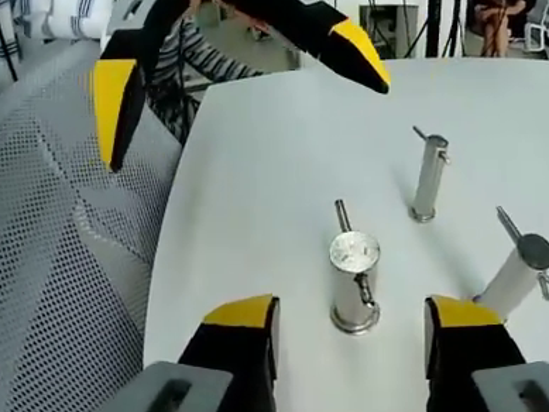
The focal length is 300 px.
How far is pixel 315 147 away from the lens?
0.872 ft

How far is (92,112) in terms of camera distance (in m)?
0.221

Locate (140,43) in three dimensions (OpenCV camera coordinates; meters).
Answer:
(-0.068, -0.072, 0.116)

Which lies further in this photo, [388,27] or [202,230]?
[388,27]

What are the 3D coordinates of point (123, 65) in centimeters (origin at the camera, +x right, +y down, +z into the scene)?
(-7.1, -5.8, 11.2)

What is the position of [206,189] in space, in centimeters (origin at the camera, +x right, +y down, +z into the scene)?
(-5.8, -1.3, 25.1)

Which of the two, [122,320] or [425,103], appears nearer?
[122,320]

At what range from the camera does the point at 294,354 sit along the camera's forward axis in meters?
0.145

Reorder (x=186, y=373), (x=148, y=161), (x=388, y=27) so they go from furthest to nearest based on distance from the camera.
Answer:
(x=388, y=27) > (x=148, y=161) > (x=186, y=373)

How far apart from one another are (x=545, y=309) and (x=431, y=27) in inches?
28.34

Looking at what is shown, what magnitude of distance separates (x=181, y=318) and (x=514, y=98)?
0.434 metres

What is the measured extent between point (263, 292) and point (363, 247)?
0.086 metres

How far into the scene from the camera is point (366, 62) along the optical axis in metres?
0.144

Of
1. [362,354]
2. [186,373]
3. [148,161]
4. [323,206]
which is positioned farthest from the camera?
[148,161]

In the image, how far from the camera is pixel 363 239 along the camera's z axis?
0.111 meters

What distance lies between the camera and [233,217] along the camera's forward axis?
0.732 feet

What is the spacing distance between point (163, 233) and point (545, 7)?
2.731 meters

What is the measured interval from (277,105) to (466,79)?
268 millimetres

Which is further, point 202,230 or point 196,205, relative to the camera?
point 196,205

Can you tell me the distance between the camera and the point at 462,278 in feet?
0.491

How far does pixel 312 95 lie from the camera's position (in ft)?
1.128

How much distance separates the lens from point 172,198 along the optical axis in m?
0.251

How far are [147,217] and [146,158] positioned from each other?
0.058m
